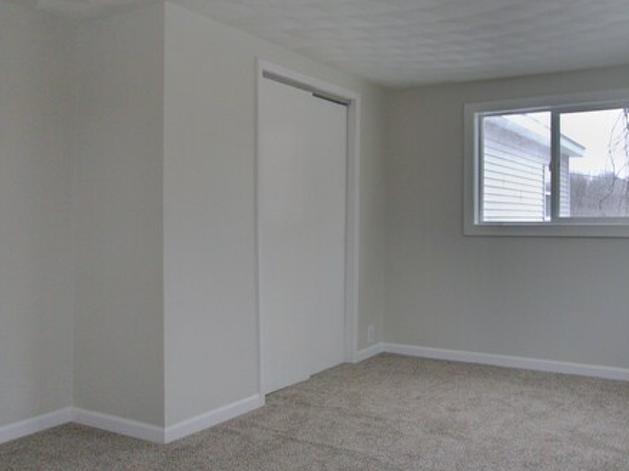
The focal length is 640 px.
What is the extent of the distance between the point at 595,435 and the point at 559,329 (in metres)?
1.45

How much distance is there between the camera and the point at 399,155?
5426 millimetres

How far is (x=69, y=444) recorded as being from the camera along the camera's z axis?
10.8 ft

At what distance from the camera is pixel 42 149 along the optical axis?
3.53m

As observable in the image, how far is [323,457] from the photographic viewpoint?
121 inches

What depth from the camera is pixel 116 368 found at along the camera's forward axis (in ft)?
11.5

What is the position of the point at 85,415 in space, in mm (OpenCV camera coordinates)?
(-1277, 1005, 3621)

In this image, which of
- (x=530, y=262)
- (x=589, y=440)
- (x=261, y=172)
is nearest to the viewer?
(x=589, y=440)

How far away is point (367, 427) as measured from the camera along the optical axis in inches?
139

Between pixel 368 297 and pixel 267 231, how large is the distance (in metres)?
1.42

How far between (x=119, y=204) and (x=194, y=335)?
823 millimetres

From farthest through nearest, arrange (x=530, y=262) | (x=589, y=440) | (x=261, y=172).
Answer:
(x=530, y=262) → (x=261, y=172) → (x=589, y=440)

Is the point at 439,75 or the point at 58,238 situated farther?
the point at 439,75

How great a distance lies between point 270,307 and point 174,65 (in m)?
1.69

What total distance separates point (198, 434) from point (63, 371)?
88 centimetres

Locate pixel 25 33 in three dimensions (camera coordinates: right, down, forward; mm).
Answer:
(-1543, -1078, 3414)

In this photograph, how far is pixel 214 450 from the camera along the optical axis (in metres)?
3.20

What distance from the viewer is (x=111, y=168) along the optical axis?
3.53 meters

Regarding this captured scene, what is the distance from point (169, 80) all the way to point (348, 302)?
241 cm

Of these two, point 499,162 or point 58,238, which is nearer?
point 58,238

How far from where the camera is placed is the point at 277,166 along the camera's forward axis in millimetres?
4284

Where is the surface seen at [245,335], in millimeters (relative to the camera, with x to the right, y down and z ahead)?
(-409, 598, 3844)
